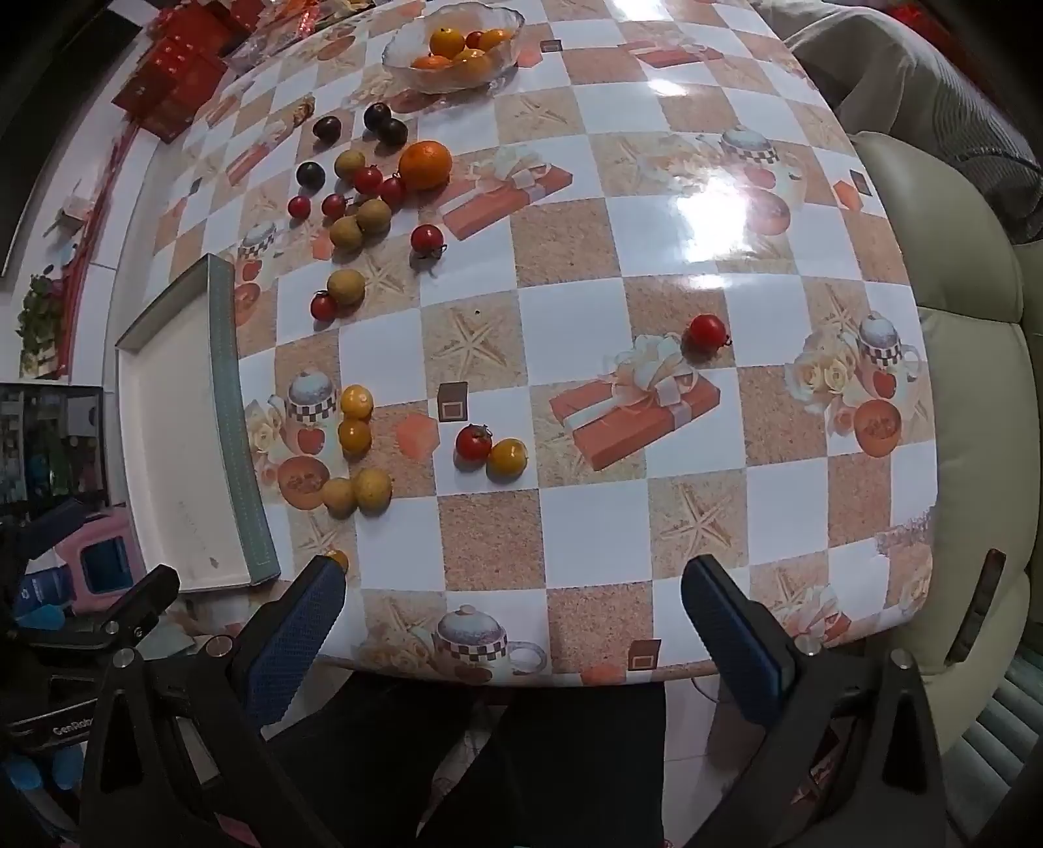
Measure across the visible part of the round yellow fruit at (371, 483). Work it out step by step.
True size ≈ 2.8 cm
Edges: (371, 468), (371, 512)
Size in the image = 512 - 468 = 44 px
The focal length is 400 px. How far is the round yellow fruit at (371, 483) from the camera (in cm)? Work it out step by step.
Distance = focal length * true size / size in the image = 400 * 2.8 / 44 = 25.5 cm
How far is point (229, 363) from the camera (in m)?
0.27
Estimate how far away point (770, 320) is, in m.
0.21
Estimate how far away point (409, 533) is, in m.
0.26
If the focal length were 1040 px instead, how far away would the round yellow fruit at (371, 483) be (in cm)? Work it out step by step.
Distance = focal length * true size / size in the image = 1040 * 2.8 / 44 = 66.2 cm
